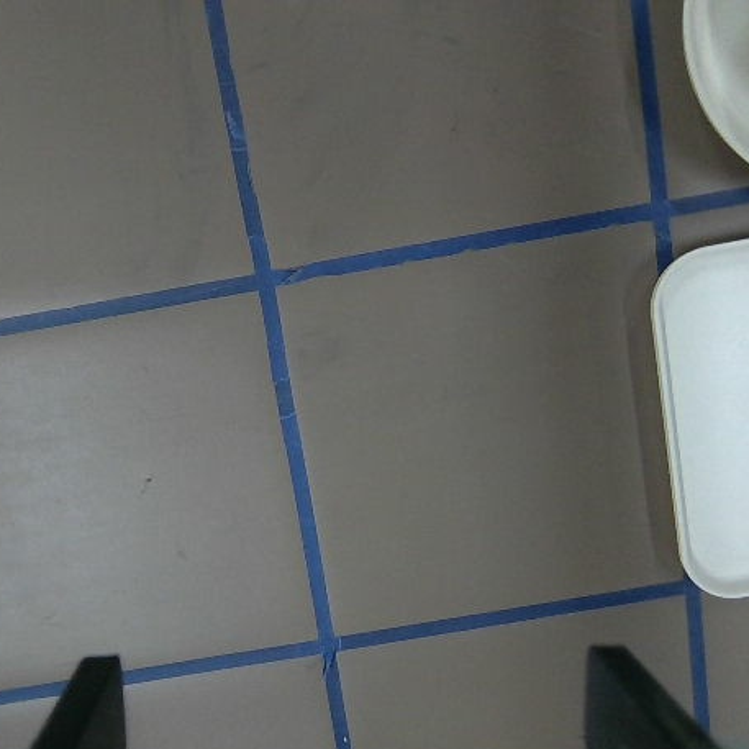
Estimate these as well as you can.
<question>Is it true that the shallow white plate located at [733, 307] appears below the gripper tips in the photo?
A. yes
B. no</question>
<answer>B</answer>
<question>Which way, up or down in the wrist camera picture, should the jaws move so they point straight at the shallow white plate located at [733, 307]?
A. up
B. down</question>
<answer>A</answer>
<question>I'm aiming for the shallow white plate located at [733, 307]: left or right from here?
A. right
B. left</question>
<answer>A</answer>
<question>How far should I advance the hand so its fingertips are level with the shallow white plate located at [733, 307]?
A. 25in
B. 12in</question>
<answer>B</answer>
